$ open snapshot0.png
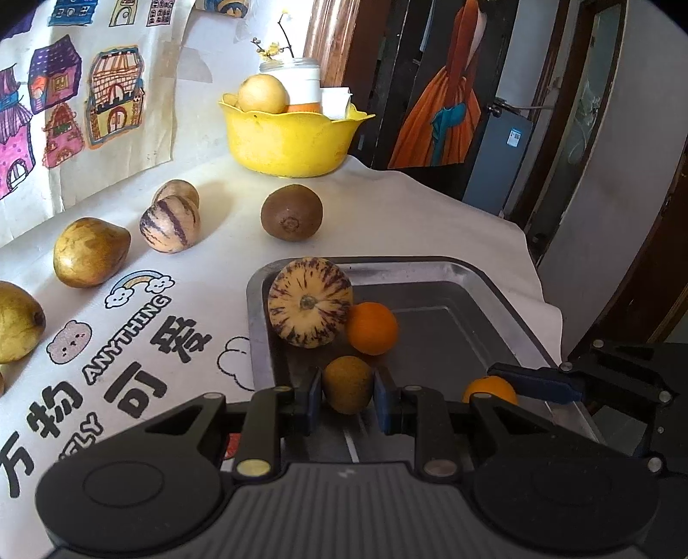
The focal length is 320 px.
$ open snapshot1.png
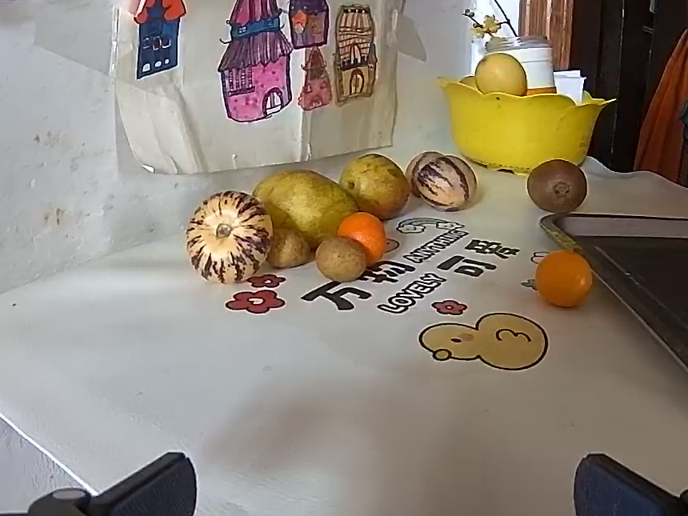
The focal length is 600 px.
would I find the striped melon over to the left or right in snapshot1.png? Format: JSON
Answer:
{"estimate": "left"}
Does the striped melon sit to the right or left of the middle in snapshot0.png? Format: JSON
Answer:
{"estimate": "left"}
